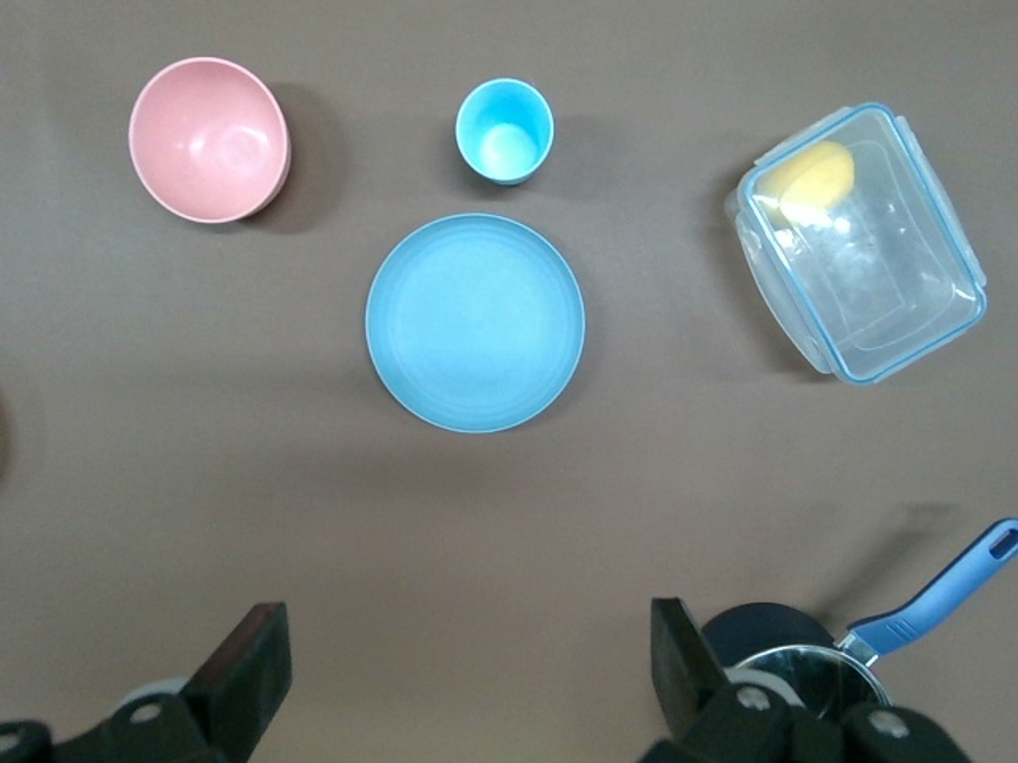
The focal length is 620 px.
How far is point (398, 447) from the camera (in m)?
0.600
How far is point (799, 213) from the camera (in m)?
0.502
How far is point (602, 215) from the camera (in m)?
0.567
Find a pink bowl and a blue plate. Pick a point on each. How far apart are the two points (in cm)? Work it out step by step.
Pink bowl: at (210, 142), depth ≈ 55.5 cm
Blue plate: at (474, 321), depth ≈ 58.0 cm
Offset in the image plane ≈ 28.8 cm
Depth offset = 58.0 - 55.5 = 2.5 cm
Distance = √(offset in the image plane² + depth offset²) = √(28.8² + 2.5²) = 28.9 cm
